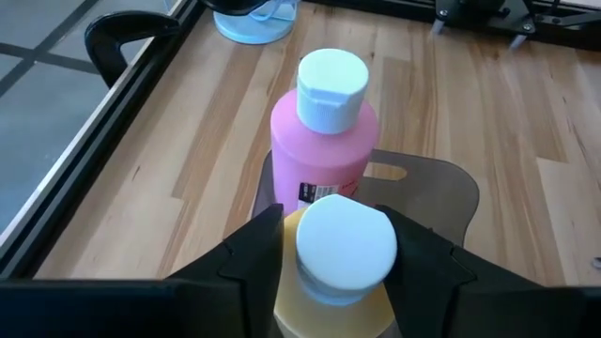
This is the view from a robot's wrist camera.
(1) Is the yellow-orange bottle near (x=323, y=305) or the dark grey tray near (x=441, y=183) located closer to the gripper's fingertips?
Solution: yellow-orange bottle
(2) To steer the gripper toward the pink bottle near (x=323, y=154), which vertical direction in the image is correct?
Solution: up
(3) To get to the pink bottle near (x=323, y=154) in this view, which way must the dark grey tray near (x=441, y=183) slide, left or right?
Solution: left
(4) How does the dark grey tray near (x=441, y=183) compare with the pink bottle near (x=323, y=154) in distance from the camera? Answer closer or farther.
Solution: farther
